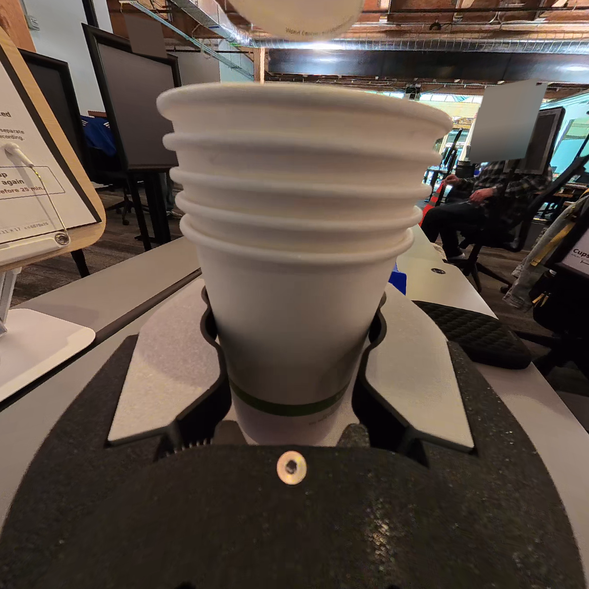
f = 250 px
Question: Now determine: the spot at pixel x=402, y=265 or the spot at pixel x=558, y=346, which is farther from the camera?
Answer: The spot at pixel x=558, y=346.

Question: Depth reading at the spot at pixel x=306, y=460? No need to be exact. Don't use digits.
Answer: Five centimetres.

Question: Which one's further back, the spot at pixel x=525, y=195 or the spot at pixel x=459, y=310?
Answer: The spot at pixel x=525, y=195.

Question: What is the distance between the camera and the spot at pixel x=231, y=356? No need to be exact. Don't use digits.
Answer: Ten centimetres.

